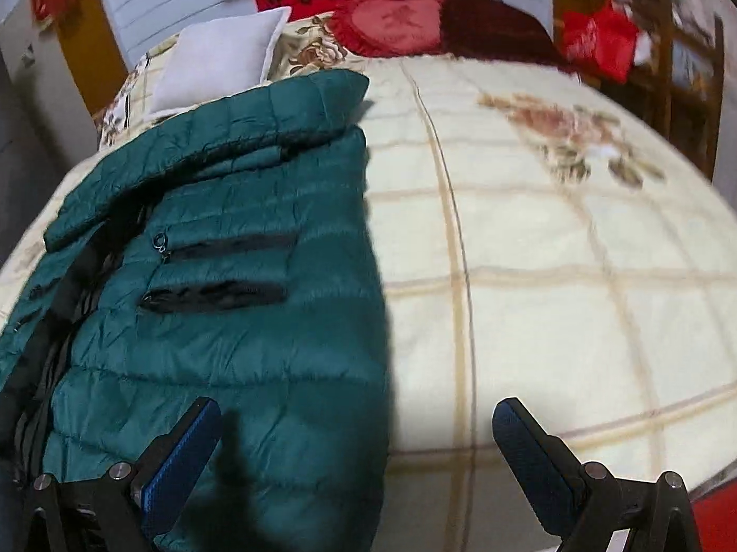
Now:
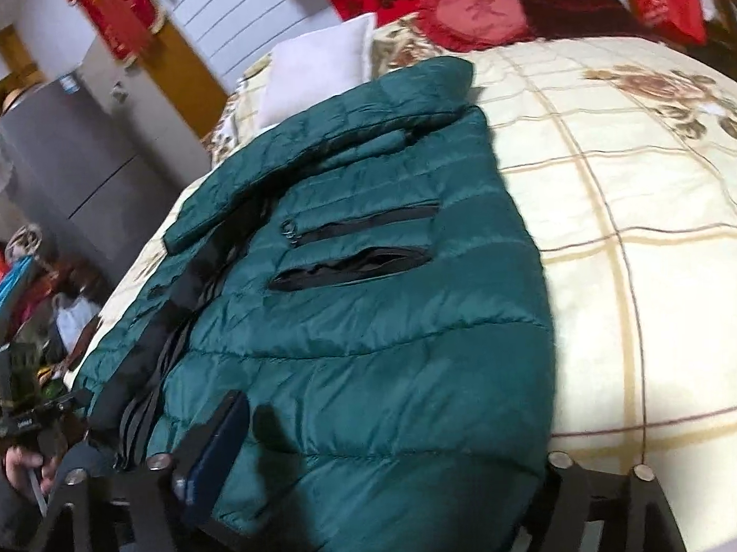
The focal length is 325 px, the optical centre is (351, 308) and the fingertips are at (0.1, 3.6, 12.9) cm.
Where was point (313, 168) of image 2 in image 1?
[190, 176]
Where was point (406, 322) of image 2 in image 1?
[261, 363]
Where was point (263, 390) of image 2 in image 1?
[142, 414]
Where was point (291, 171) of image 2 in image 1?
[169, 177]
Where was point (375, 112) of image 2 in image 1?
[257, 125]
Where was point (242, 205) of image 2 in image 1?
[120, 211]
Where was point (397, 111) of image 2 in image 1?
[279, 127]
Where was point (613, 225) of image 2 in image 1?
[464, 264]
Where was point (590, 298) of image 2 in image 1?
[430, 334]
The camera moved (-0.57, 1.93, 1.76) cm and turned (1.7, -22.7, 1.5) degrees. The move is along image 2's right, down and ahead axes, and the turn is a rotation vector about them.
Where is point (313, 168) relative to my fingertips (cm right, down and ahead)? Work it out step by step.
Match in image 1: (190, 176)
Lens distortion: too large to triangulate
Depth by eye ≈ 29.6 cm
Right of the camera ≈ -3.7 cm
Down from the camera ≈ -13.7 cm
From the fingertips = (right, down, depth) - fingertips = (-3.7, -13.7, 29.6) - (0.1, 3.6, 12.9) = (-3.8, -17.3, 16.7) cm
Between the fingers? no
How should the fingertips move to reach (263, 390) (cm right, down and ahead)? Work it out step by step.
Match in image 1: (142, 414)
Lens distortion: too large to triangulate
Depth by eye ≈ 13.8 cm
Right of the camera ≈ -3.9 cm
Down from the camera ≈ 3.7 cm
From the fingertips = (right, down, depth) - fingertips = (-3.9, 3.7, 13.8) - (0.1, 3.6, 12.9) = (-4.0, 0.1, 0.9) cm
Between the fingers? maybe
